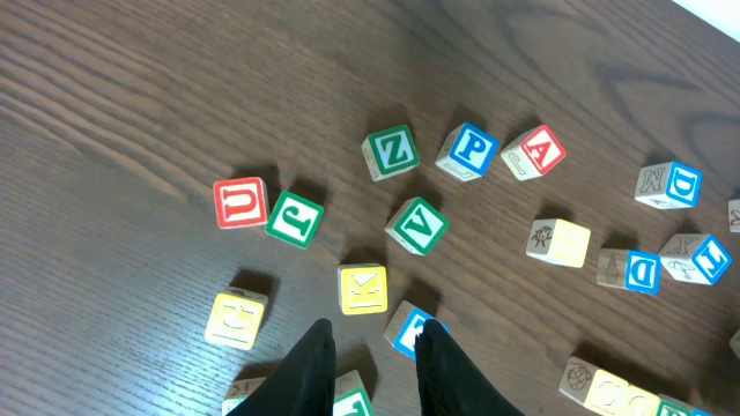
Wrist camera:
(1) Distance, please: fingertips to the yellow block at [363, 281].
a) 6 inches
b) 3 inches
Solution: a
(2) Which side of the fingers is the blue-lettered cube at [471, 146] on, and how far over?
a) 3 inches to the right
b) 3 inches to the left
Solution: a
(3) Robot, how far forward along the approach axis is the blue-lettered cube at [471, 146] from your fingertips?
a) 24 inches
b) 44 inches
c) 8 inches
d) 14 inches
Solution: c
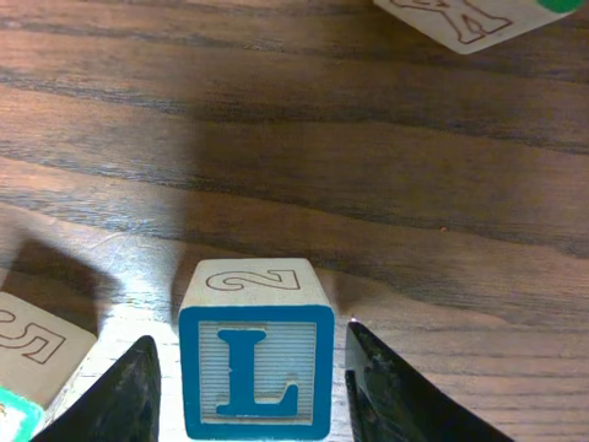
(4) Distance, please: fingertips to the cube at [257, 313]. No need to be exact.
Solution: 1 inch
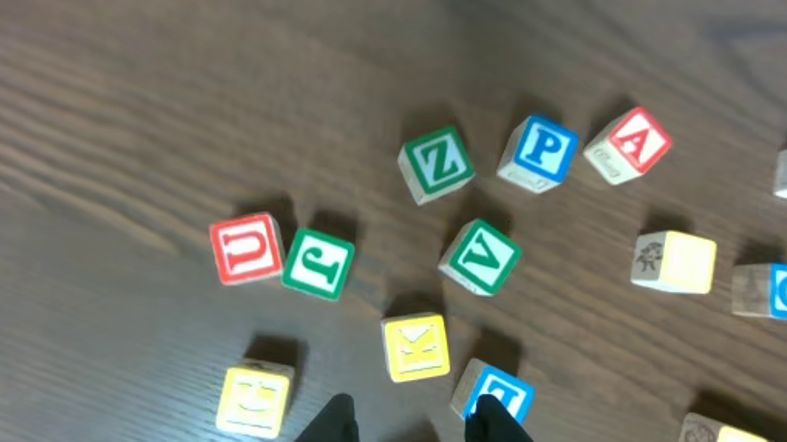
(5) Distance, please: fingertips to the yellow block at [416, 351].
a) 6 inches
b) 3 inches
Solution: a
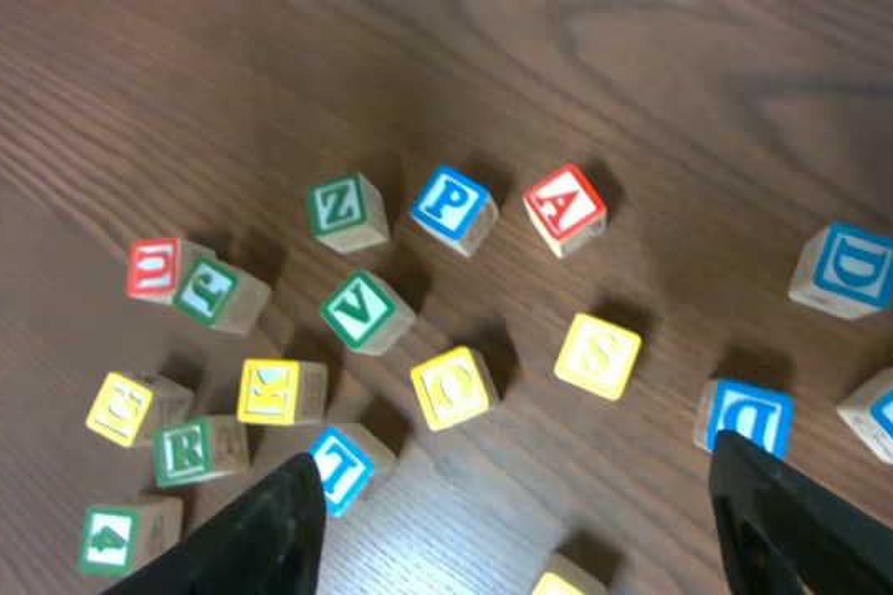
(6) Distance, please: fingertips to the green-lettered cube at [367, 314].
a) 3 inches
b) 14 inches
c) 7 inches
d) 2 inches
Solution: c
